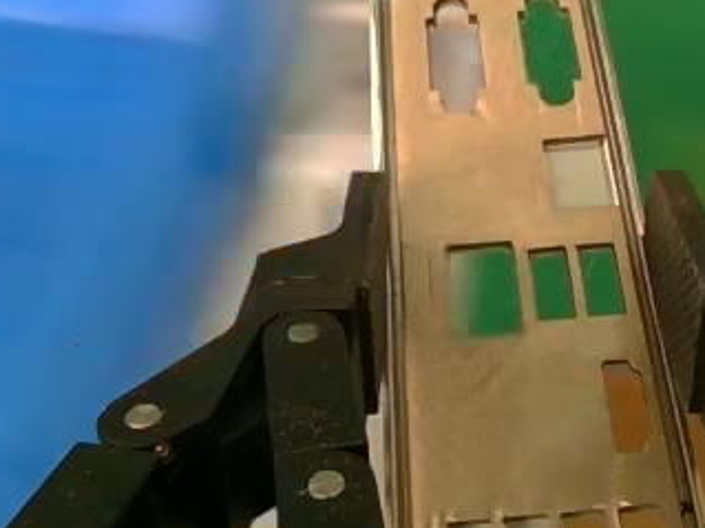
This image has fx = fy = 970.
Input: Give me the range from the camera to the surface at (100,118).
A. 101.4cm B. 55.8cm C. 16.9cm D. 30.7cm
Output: D
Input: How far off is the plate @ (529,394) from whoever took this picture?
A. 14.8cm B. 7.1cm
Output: A
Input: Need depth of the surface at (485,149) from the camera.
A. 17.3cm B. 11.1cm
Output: A
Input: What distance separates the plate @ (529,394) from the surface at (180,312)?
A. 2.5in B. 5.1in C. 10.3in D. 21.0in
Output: B
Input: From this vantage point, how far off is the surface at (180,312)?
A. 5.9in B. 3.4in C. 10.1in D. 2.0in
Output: C
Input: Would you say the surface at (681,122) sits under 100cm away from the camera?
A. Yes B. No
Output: A
